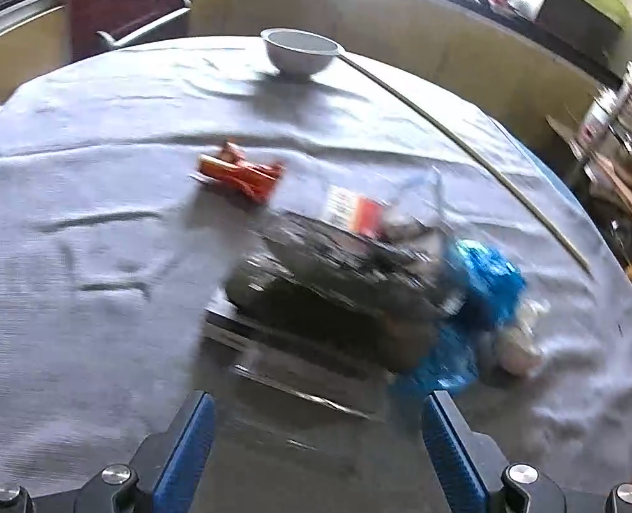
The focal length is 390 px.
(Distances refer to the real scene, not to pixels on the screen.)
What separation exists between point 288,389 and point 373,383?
0.178 ft

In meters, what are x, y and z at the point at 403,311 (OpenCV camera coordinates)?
(0.042, 0.026, 0.182)

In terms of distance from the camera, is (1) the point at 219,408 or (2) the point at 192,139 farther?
(2) the point at 192,139

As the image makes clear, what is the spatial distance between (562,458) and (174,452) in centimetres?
27.8

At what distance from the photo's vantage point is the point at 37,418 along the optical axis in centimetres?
16.6

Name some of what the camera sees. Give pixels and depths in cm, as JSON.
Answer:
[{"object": "grey-clothed round table", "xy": [61, 273], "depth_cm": 23.4}, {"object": "white bowl", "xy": [300, 53], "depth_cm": 48.5}, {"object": "dark crumpled wrapper", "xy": [329, 267], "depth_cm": 17.6}, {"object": "blue foil wrapper", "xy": [488, 279], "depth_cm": 24.4}, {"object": "red-and-white packet", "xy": [352, 207], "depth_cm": 27.5}, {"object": "orange wrapper", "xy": [239, 171], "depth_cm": 31.3}]

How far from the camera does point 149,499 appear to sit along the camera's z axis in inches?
2.54

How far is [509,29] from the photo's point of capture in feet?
3.854

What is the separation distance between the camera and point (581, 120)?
4.385 ft

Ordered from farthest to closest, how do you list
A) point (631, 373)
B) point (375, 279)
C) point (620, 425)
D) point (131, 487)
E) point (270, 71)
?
point (270, 71), point (631, 373), point (620, 425), point (375, 279), point (131, 487)

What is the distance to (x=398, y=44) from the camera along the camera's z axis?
1290 millimetres

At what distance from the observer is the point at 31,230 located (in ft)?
0.822

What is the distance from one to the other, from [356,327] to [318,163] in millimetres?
236

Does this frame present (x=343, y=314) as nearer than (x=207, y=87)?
Yes

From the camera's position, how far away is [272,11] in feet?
4.044

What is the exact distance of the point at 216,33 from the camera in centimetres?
127.3

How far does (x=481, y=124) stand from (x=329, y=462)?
1.973 feet

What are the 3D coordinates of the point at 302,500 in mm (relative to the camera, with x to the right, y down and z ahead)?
(-7, 127, 177)
